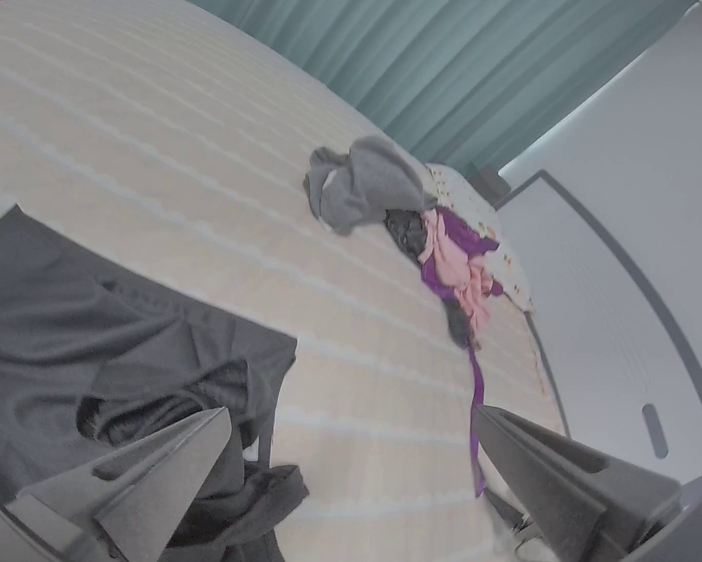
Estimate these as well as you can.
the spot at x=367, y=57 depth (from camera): 112.2 centimeters
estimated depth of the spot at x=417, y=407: 30.6 centimeters
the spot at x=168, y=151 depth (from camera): 26.6 centimeters
